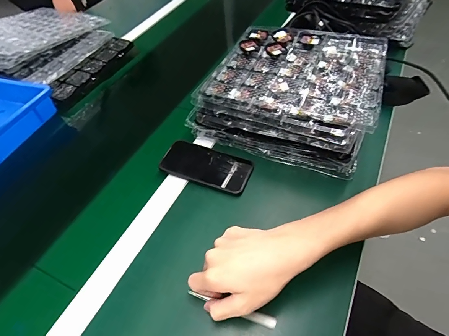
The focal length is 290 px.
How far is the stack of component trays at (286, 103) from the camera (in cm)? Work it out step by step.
Opposite edges: (205, 80), (377, 125)
Physical span ≈ 34.9 cm
Span in the image = sqrt((377 - 205)^2 + (125 - 80)^2) = 178 px
Depth = focal length * physical span / span in the image = 290 * 34.9 / 178 = 56.9 cm
